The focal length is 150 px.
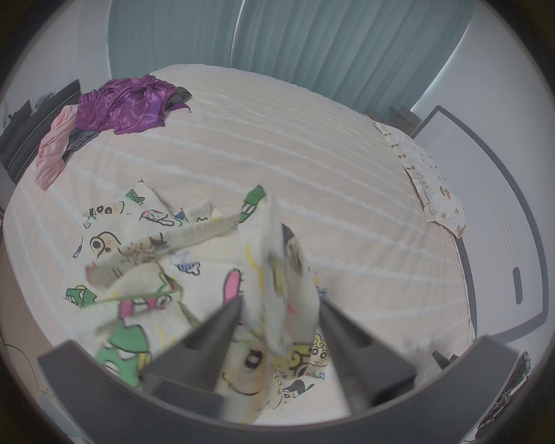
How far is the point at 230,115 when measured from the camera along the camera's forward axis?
0.354 metres

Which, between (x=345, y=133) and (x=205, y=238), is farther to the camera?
(x=345, y=133)

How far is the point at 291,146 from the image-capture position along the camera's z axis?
0.342 meters

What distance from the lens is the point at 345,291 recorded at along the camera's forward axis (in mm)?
203

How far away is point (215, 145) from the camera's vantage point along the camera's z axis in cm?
27.7

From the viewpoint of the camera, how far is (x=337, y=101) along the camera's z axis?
41.77 inches

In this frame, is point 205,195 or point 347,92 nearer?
point 205,195

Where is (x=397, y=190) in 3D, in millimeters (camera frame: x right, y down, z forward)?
(405, -106, 409)

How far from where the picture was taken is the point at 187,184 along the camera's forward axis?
0.709 ft

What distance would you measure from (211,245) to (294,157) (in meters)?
0.271

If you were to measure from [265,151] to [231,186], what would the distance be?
0.126 metres

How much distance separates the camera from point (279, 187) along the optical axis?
263mm

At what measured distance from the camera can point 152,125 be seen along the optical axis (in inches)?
10.00

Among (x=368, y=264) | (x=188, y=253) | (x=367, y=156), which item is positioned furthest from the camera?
(x=367, y=156)

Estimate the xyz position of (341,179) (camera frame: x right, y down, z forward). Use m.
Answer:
(0.155, -0.101, 0.330)

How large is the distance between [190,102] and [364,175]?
579 mm

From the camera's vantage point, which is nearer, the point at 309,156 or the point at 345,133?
the point at 309,156

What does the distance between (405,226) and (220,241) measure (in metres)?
0.445

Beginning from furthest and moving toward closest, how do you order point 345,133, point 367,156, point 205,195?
1. point 345,133
2. point 367,156
3. point 205,195

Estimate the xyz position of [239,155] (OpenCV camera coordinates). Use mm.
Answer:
(-73, -132, 278)

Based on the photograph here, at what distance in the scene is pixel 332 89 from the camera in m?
0.972

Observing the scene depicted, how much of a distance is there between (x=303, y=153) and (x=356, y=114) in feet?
2.816

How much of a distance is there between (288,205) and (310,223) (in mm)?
47
